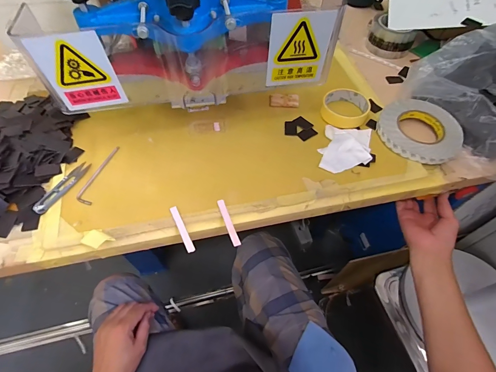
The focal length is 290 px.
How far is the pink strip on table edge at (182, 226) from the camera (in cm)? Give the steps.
Endpoints: (172, 207), (192, 252)
Physical size ≈ 7.2 cm
Size in the image = √((192 - 172)² + (252 - 207)²) = 49 px
Distance from the camera = focal length × physical size / size in the image = 290 × 7.2 / 49 = 42.6 cm
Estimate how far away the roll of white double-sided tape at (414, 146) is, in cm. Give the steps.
Endpoints: (376, 131), (463, 131)
Physical size ≈ 15.6 cm
Size in the image = 463 - 376 = 87 px
Distance from the camera = focal length × physical size / size in the image = 290 × 15.6 / 87 = 52.0 cm
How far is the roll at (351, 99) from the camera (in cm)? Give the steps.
Endpoints: (320, 108), (370, 108)
Physical size ≈ 9.4 cm
Size in the image = 370 - 320 = 50 px
Distance from the camera = focal length × physical size / size in the image = 290 × 9.4 / 50 = 54.5 cm
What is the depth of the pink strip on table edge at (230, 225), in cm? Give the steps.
Endpoints: (219, 200), (237, 246)
Physical size ≈ 7.3 cm
Size in the image = √((237 - 219)² + (246 - 200)²) = 49 px
Distance from the camera = focal length × physical size / size in the image = 290 × 7.3 / 49 = 43.2 cm
